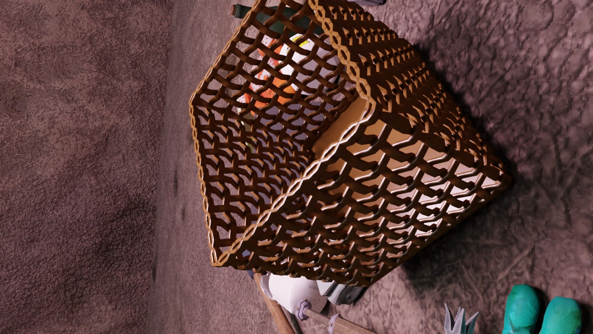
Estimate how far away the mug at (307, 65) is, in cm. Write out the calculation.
Endpoints: (302, 34), (302, 94)
Real size ≈ 10.3 cm
Size in pixels = 94 − 34 = 60 px
Focal length ≈ 430 px
Depth = focal length × real size ÷ size in pixels = 430 × 10.3 ÷ 60 = 73.8 cm
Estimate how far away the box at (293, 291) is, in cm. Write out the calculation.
Endpoints: (264, 292), (327, 298)
Real size ≈ 11.3 cm
Size in pixels = √((327 − 264)² + (298 − 292)²) = 63 px
Depth = focal length × real size ÷ size in pixels = 430 × 11.3 ÷ 63 = 77.1 cm
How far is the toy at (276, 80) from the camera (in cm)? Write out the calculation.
Endpoints: (278, 39), (253, 115)
Real size ≈ 16.3 cm
Size in pixels = √((278 − 253)² + (115 − 39)²) = 80 px
Depth = focal length × real size ÷ size in pixels = 430 × 16.3 ÷ 80 = 87.6 cm
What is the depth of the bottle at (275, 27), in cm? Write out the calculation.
Endpoints: (235, 4), (320, 34)
Real size ≈ 16.2 cm
Size in pixels = √((320 − 235)² + (34 − 4)²) = 90 px
Depth = focal length × real size ÷ size in pixels = 430 × 16.2 ÷ 90 = 77.4 cm
